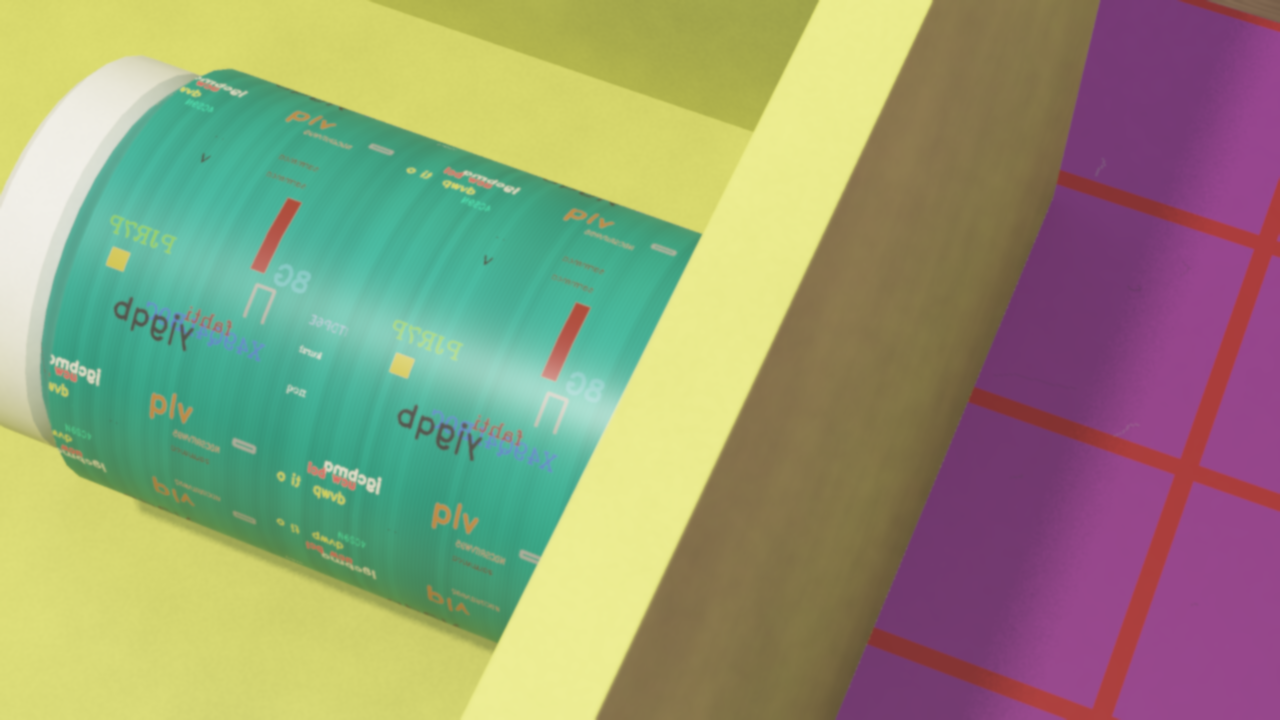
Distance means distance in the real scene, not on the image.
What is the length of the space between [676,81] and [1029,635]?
142 mm

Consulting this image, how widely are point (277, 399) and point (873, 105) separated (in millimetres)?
178

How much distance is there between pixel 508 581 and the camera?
409 mm

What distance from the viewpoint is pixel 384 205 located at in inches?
16.41

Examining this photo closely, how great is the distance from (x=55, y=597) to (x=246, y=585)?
3.7cm

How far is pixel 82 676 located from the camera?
46.1cm

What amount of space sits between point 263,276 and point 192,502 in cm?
4.7

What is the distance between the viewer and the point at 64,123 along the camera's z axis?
16.92 inches

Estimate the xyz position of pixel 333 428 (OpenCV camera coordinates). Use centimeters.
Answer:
(-5.2, 1.2, 40.8)

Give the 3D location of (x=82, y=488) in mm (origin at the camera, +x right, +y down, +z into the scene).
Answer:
(-111, 26, 482)

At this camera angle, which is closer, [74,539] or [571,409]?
[571,409]

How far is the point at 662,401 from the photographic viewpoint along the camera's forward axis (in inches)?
9.49

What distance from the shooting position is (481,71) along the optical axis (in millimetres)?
533

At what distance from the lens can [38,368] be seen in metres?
0.431

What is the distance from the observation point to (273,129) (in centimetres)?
42.8

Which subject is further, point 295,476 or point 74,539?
point 74,539

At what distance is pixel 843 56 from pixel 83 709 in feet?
0.831

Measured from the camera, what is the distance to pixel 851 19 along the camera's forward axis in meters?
0.265

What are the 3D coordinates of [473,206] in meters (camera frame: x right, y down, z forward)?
(-0.029, -0.027, 0.419)

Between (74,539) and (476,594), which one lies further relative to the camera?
(74,539)

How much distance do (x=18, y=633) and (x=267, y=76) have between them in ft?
0.454
